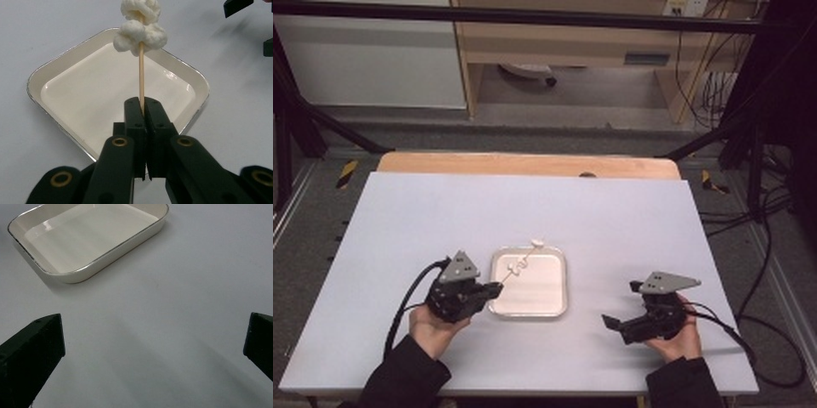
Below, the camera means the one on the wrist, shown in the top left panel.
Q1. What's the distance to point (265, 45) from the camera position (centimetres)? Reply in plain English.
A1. Roughly 21.3 centimetres.

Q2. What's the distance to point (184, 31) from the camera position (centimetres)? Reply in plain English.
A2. Roughly 29.2 centimetres.

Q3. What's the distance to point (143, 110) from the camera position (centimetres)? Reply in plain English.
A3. Roughly 9.8 centimetres.

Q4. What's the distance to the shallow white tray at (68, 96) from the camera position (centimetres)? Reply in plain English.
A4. Roughly 18.8 centimetres.

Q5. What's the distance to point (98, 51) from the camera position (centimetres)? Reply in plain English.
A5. Roughly 23.2 centimetres.

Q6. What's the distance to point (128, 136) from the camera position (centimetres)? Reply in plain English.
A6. Roughly 7.9 centimetres.

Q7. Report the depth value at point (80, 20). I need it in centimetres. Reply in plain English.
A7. That's 26.7 centimetres.

